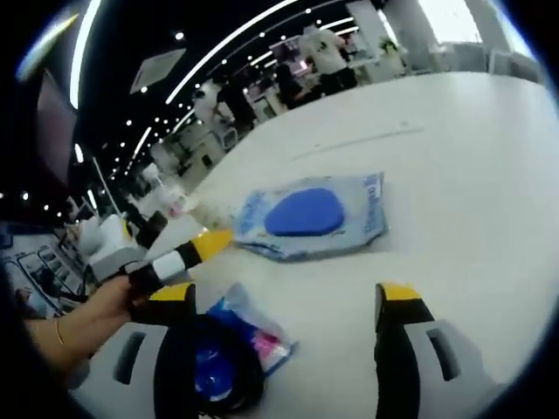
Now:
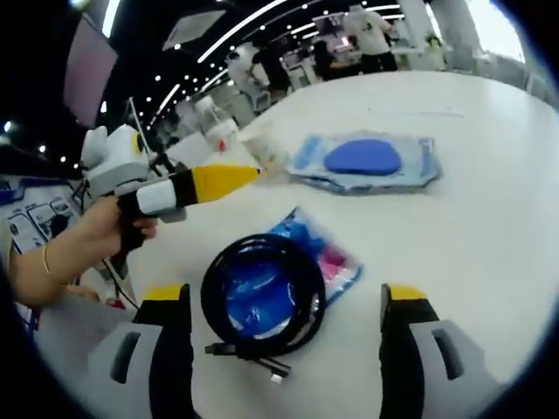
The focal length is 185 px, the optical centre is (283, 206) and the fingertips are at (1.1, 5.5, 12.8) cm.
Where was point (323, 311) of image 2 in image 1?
[263, 380]
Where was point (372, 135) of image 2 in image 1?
[315, 183]
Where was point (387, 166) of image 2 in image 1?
[327, 223]
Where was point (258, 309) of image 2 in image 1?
[214, 375]
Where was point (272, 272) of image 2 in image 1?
[214, 349]
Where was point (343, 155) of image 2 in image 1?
[283, 215]
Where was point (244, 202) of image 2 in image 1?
[193, 275]
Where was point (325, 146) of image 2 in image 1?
[268, 201]
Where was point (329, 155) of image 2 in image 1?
[270, 215]
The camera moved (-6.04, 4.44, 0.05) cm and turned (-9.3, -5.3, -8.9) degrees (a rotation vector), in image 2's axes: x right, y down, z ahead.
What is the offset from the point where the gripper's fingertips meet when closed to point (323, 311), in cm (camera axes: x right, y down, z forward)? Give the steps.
Match in image 1: (263, 380)
Lens distortion: too large to triangulate
Depth by eye ≈ 12.1 cm
Right of the camera ≈ 3.0 cm
Down from the camera ≈ 7.9 cm
From the fingertips = (right, down, depth) - fingertips = (3.0, 7.9, 12.1) - (1.1, 5.5, 12.8) = (1.9, 2.4, -0.7) cm
Between the fingers? no
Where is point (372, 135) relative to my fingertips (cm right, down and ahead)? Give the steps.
Match in image 1: (315, 183)
Lens distortion: too large to triangulate
Depth by eye ≈ 24.8 cm
Right of the camera ≈ 13.8 cm
Down from the camera ≈ -10.9 cm
From the fingertips = (right, down, depth) - fingertips = (13.8, -10.9, 24.8) - (1.1, 5.5, 12.8) = (12.7, -16.4, 12.0) cm
Between the fingers? no
